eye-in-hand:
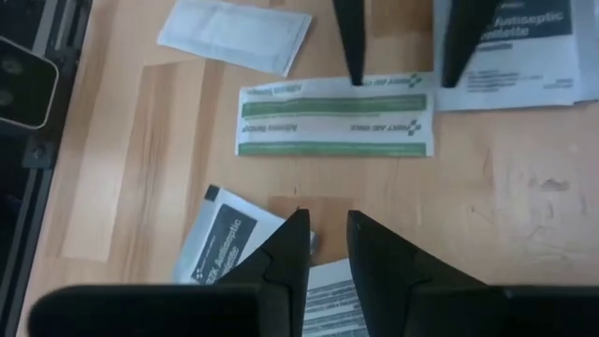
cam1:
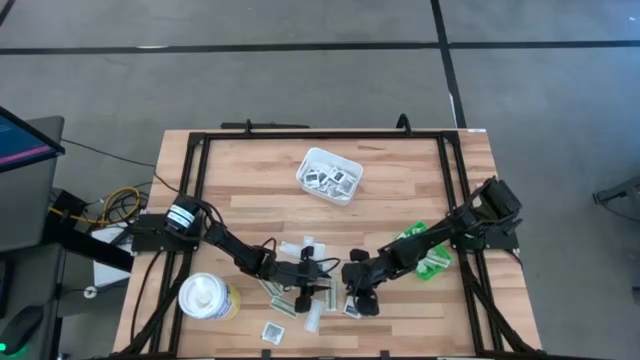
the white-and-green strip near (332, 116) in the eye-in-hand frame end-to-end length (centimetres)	8.9
